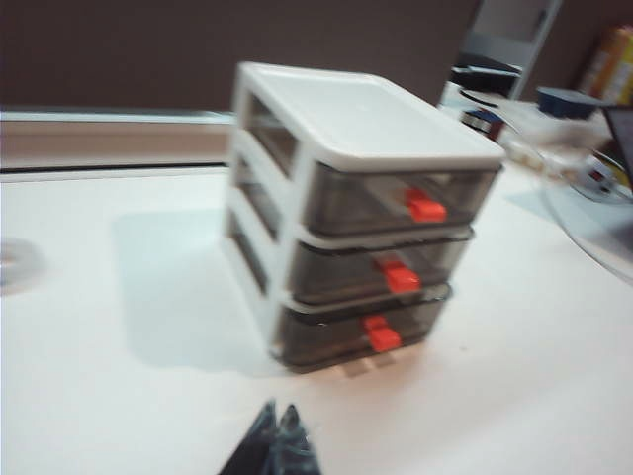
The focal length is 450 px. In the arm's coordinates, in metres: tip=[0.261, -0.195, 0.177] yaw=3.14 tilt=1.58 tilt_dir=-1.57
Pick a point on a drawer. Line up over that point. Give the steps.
Drawer: pixel (361, 213)
Going straight down, the gripper lands: below the image
Error right in the image ≈ 0.034 m
Error up in the image ≈ 0.166 m
Image right, in the arm's axes = (cos(yaw), sin(yaw)) = (cos(3.14), sin(3.14)) = (-1.000, 0.002)
Image up, in the arm's axes = (-sin(yaw), cos(yaw)) = (-0.002, -1.000)
Move = error right × image right + error up × image up = 0.034 × (-1.000, 0.002) + 0.166 × (-0.002, -1.000) = (-0.034, -0.166) m
Target = tip + move = (0.261, -0.195) + (-0.034, -0.166) = (0.227, -0.361) m
Distance to move = √((-0.034)² + (-0.166)²) = 0.169 m
Lined up before the move (within 0.02 m)? 0.169 ≥ 0.02, so no
